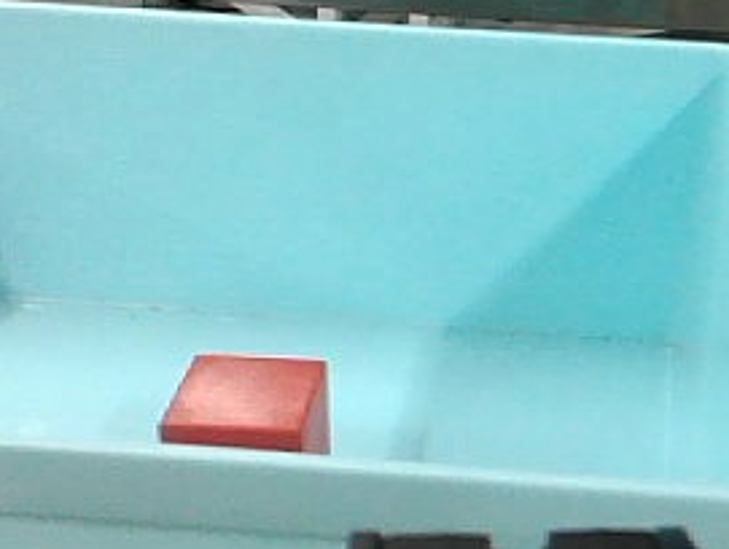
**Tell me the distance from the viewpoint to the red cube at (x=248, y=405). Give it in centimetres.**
Its depth is about 31 cm.

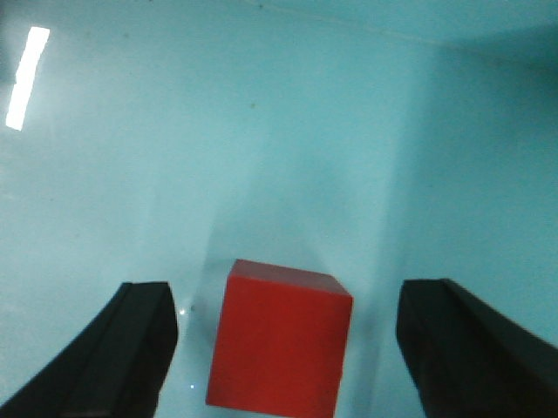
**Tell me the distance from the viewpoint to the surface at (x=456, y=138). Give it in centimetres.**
Its depth is about 17 cm.

